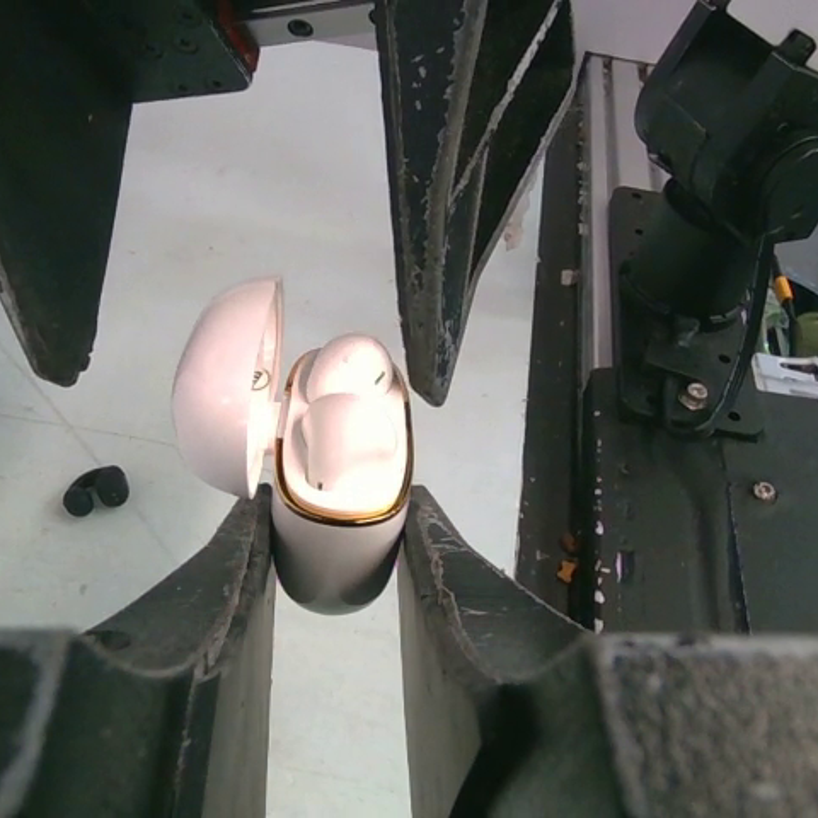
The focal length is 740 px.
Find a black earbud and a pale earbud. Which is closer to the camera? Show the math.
Black earbud: pixel (99, 486), depth ≈ 30.5 cm
Pale earbud: pixel (350, 370), depth ≈ 12.4 cm
Comparison: 12.4 < 30.5
Closer to the camera: pale earbud
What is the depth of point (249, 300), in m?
0.12
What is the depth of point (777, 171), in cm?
30.1
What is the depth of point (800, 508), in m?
0.33
